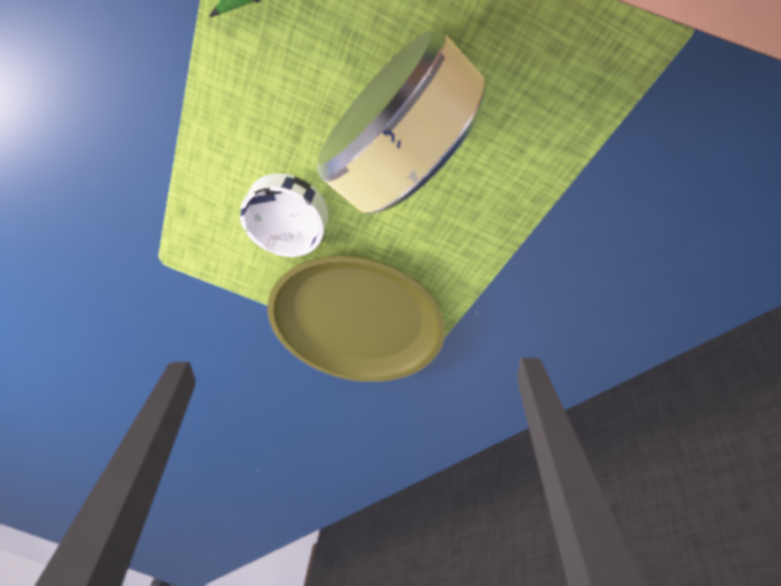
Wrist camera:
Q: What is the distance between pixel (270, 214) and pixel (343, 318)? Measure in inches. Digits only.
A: 4.0
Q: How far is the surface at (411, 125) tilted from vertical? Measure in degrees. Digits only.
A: 61
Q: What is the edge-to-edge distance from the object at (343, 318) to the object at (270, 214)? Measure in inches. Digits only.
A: 0.3
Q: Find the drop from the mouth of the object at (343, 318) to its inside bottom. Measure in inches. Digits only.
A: 0.4
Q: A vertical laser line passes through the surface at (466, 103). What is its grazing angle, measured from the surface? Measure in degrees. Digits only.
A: 29
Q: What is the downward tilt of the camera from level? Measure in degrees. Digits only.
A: 46
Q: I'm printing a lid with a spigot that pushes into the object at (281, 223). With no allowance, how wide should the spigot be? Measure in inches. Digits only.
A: 1.9
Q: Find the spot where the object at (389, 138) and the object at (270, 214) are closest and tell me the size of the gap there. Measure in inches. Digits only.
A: 1.9
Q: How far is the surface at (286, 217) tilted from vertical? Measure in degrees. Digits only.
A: 90
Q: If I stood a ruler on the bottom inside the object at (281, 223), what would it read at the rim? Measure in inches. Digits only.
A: 0.5
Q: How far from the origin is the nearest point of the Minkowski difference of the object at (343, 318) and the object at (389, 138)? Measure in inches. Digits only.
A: 2.9
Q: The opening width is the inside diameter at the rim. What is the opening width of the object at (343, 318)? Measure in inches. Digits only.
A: 4.9
